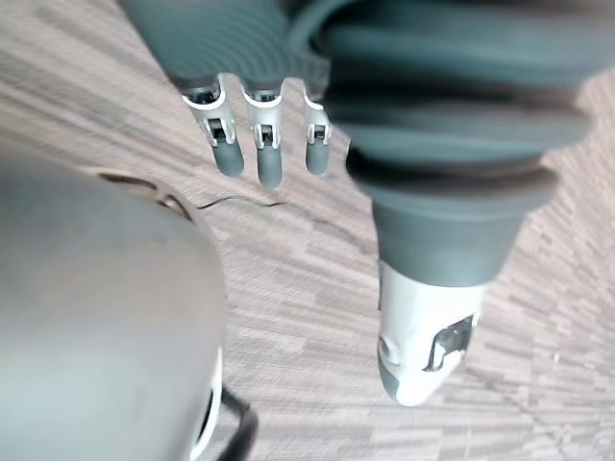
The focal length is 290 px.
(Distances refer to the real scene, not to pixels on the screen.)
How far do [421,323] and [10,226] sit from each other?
9.8 centimetres

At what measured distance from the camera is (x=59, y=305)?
2.46 inches

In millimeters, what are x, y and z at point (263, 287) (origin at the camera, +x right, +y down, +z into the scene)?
(-112, 106, 632)

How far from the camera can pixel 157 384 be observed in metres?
0.082

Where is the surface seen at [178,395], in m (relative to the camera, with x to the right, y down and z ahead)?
(-0.040, 0.046, 0.085)

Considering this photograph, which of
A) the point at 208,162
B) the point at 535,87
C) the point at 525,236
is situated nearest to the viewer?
the point at 535,87

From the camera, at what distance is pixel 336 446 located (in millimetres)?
717

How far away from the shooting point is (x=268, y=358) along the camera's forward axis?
63.0 cm

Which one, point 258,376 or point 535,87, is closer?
point 535,87

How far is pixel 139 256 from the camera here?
0.288 feet

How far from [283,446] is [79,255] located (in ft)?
2.394

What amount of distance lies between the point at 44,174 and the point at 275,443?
0.719 meters

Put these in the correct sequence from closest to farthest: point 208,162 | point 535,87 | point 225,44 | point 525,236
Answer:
point 535,87
point 225,44
point 208,162
point 525,236

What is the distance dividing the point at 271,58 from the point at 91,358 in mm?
82

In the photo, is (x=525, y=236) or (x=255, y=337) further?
(x=525, y=236)

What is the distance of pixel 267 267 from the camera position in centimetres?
64.0

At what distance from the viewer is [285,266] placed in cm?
66.4

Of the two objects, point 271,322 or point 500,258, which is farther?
point 271,322

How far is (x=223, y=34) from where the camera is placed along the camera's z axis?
6.7 cm

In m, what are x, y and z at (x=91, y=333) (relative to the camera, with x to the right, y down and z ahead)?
(-0.051, 0.022, 0.067)

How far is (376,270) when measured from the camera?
0.797 m

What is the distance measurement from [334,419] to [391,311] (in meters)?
0.763
